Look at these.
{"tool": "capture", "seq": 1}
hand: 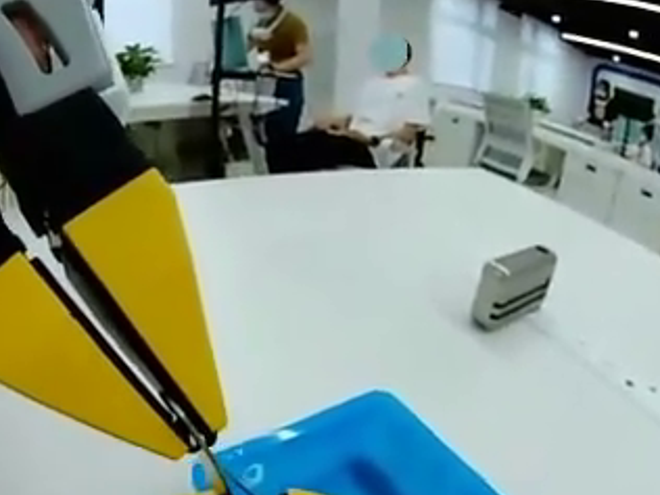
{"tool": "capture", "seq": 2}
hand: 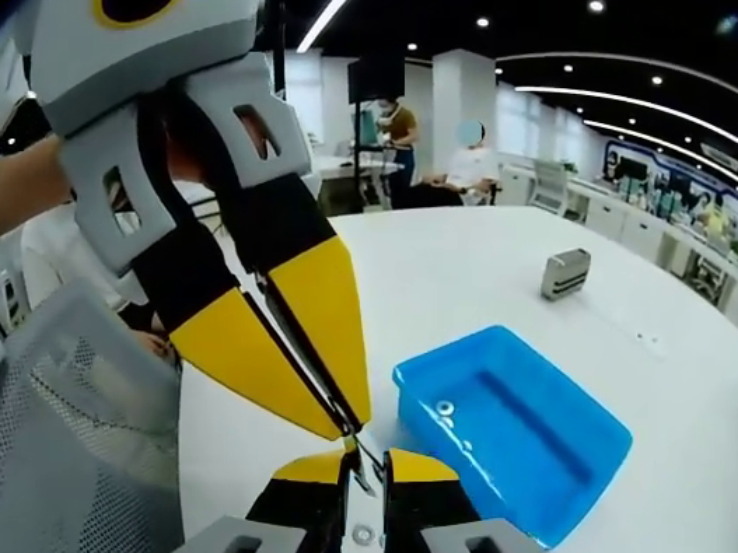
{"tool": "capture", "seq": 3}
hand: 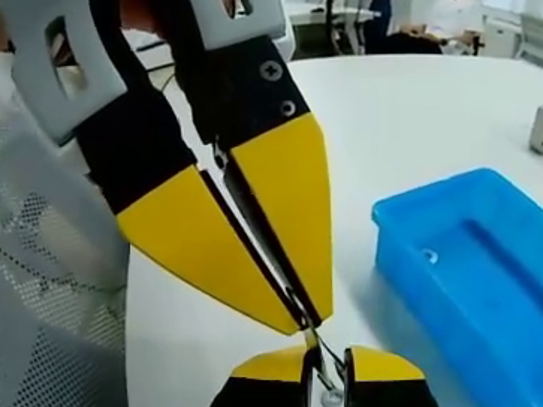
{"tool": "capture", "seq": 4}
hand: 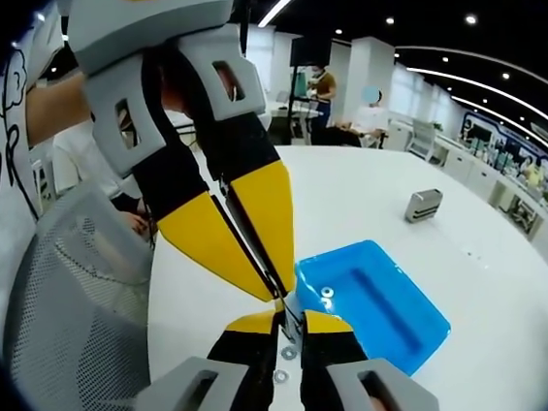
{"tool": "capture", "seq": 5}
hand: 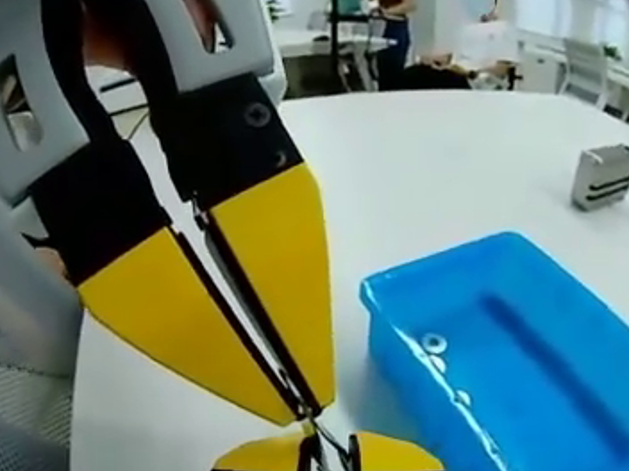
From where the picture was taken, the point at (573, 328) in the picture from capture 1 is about 44.9 cm away.
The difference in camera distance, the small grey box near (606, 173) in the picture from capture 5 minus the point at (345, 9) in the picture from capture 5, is -138.0 cm.
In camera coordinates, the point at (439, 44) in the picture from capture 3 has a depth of 165.4 cm.
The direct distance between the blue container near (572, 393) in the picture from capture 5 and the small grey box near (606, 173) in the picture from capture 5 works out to 28.6 cm.
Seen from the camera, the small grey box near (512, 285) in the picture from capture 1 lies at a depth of 40.8 cm.
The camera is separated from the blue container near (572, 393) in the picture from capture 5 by 17.4 cm.
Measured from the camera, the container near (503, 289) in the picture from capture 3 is 18.0 cm away.
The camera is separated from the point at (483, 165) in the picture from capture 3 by 30.9 cm.
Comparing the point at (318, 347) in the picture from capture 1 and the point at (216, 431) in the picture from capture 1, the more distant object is the point at (318, 347) in the picture from capture 1.
